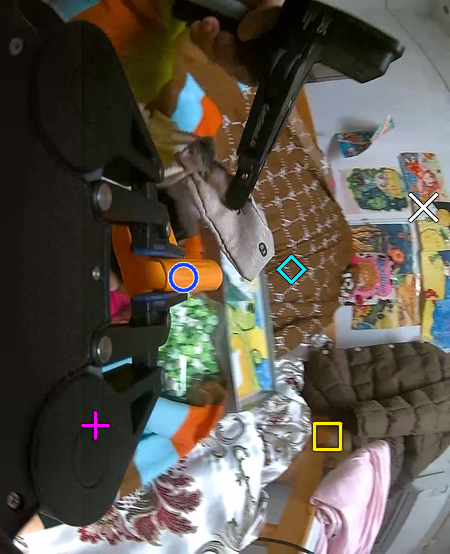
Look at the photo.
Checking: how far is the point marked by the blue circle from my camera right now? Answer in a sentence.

From the lens, the point marked by the blue circle is about 13 centimetres away.

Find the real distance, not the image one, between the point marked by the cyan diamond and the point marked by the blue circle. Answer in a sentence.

The point marked by the cyan diamond and the point marked by the blue circle sit about 65 centimetres from each other.

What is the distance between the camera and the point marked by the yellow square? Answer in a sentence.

The point marked by the yellow square appears at a camera distance of 59 centimetres.

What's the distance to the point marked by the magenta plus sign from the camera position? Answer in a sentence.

By my estimate, the point marked by the magenta plus sign is 5 centimetres from the camera.

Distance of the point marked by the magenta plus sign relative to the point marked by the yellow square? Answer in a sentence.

The vector from the point marked by the yellow square to the point marked by the magenta plus sign has a length of 74 centimetres.

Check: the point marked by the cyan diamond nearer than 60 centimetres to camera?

Nope.

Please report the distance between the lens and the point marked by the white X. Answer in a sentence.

The point marked by the white X is at a depth of 98 centimetres.

